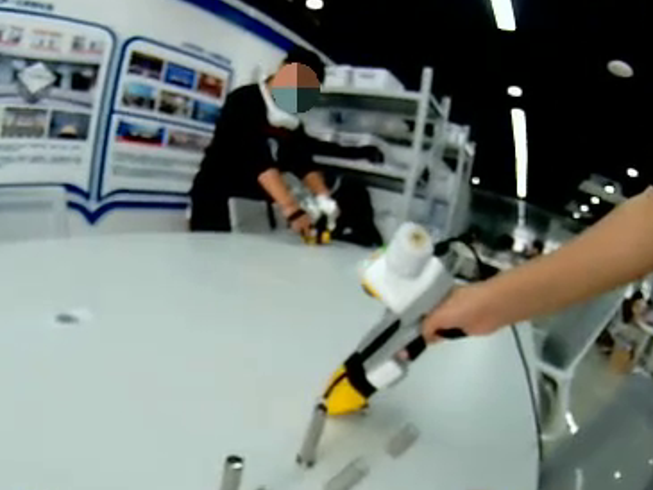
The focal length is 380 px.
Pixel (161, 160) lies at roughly 2386 millimetres from the camera.
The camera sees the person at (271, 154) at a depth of 1534 millimetres.
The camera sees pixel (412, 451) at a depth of 333 millimetres.
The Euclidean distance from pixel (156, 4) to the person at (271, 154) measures 1579 millimetres.
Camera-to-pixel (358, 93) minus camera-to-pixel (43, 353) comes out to 2292 millimetres.
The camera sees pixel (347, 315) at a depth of 740 millimetres.
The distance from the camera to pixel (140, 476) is 213 millimetres.
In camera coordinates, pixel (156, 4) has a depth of 1983 millimetres.
